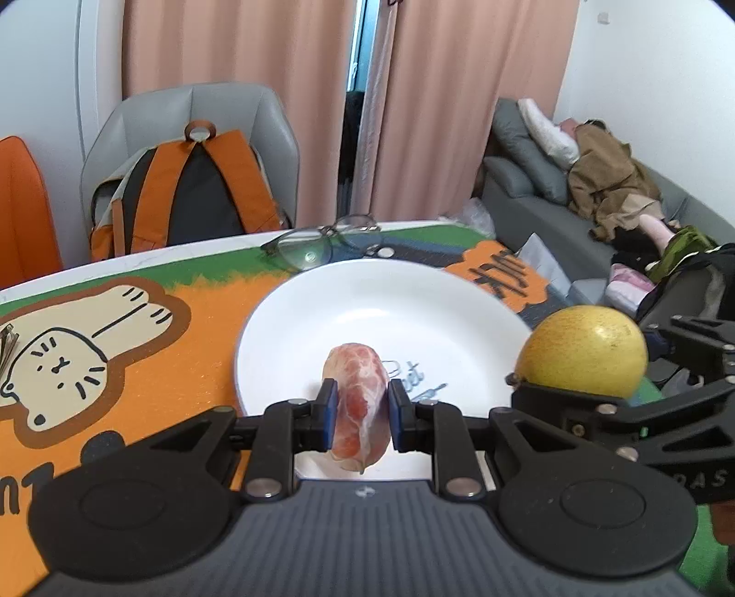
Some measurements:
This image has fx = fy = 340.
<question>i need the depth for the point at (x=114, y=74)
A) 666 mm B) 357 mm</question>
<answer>A)</answer>
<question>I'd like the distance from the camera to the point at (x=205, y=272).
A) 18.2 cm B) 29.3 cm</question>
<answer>B)</answer>
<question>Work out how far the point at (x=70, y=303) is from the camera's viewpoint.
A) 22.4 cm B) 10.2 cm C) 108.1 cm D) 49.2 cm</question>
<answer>A)</answer>
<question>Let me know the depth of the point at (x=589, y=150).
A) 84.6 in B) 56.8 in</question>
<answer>B)</answer>
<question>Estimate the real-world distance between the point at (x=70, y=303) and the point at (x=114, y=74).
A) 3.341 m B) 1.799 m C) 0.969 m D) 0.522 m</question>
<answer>C)</answer>
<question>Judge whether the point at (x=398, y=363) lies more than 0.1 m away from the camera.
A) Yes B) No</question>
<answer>A)</answer>
